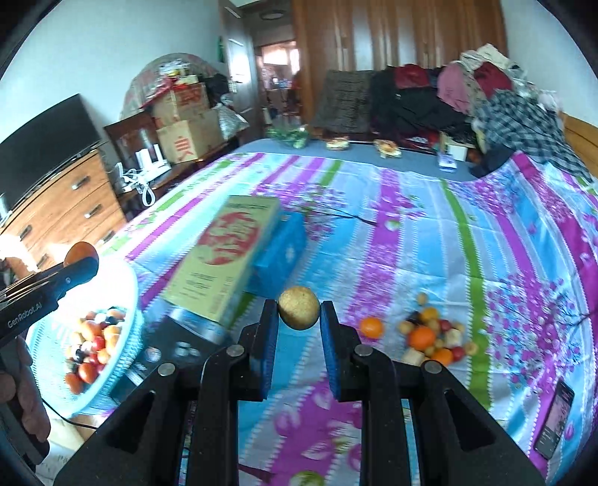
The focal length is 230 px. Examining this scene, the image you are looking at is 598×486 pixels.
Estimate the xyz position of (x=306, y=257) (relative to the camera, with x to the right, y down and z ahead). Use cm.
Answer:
(1.7, 1.7, 49.4)

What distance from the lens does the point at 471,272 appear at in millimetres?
410

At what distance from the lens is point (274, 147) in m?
1.13

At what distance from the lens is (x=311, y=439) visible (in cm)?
22.4

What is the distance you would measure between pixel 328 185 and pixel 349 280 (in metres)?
0.42

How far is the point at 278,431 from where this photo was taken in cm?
23.2

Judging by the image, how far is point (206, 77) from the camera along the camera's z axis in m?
1.68

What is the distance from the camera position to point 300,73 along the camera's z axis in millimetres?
1620

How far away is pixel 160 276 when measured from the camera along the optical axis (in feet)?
1.53

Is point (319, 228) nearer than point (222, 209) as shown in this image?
No

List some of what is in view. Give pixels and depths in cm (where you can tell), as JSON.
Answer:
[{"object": "phone", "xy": [555, 419]}, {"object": "dresser", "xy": [56, 213]}, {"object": "small yellow-brown fruit", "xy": [298, 307], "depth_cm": 11.2}, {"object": "blue box", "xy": [279, 254], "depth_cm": 39.5}, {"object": "basket", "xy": [123, 325]}]

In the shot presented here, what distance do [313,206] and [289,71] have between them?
2.16m

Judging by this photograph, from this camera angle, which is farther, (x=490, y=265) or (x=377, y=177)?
(x=377, y=177)

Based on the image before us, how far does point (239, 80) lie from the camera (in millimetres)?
1792

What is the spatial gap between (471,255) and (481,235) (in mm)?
120

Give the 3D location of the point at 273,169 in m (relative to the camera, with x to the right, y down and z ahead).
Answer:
(-0.100, -0.323, 0.889)

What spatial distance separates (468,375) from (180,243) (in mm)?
701

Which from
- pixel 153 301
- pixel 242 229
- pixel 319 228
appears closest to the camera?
pixel 242 229
